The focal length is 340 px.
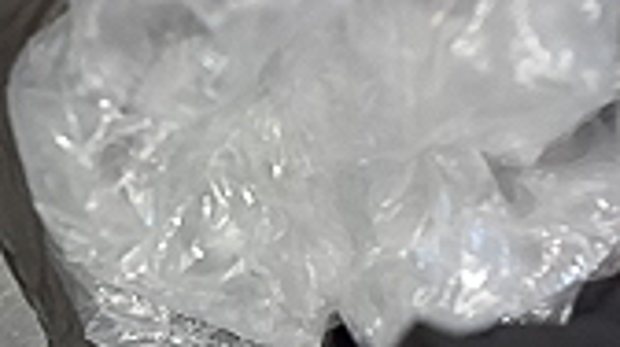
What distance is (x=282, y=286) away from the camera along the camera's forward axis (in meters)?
0.14

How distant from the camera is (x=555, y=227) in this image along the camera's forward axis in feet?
0.44
